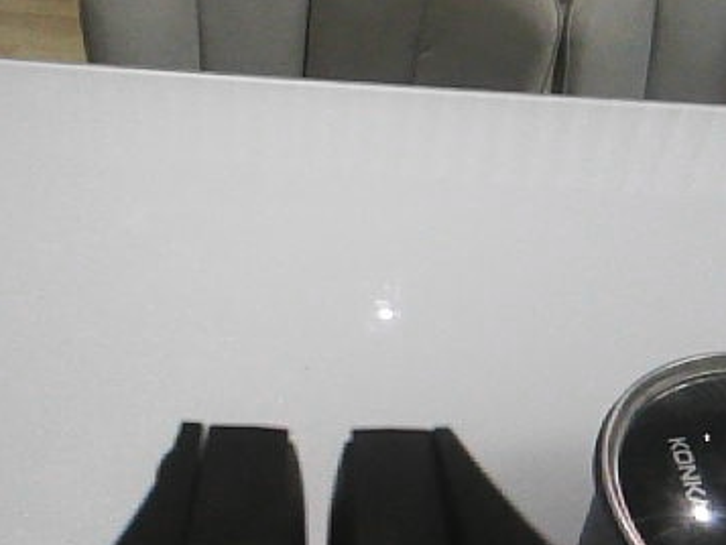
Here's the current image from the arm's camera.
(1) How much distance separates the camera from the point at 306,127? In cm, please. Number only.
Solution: 76.4
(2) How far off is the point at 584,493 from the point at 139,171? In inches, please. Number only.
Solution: 14.7
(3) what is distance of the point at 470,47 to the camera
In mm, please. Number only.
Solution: 1047
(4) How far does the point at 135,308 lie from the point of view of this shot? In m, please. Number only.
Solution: 0.559
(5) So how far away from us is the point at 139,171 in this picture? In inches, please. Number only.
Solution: 26.9
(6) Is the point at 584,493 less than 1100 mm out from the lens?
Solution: yes
